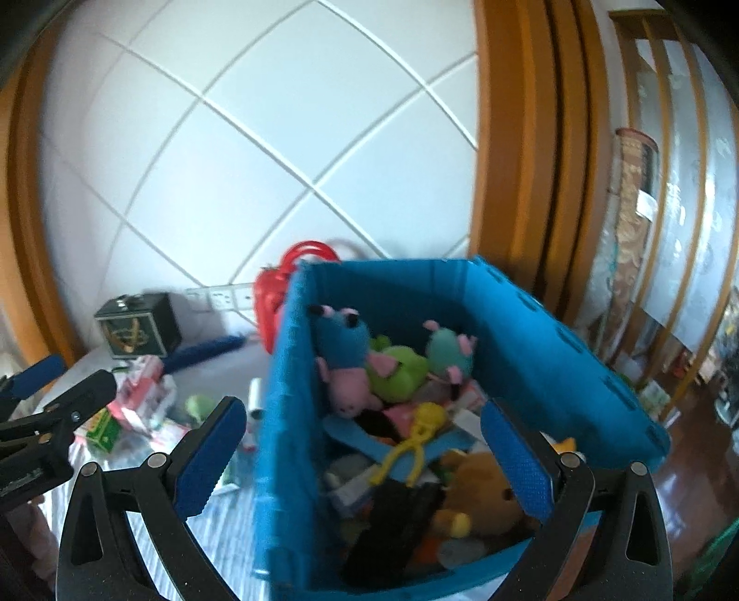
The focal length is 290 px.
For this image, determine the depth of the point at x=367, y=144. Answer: roughly 583 mm
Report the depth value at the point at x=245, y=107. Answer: roughly 452 mm
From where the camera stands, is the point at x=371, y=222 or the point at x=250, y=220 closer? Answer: the point at x=250, y=220
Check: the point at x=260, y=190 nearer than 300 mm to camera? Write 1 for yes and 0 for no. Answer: 0
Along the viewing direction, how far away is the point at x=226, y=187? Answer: roughly 522 mm
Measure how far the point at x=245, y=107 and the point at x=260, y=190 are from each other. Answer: roughly 202 mm
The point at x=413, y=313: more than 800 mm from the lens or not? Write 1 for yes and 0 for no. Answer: 0
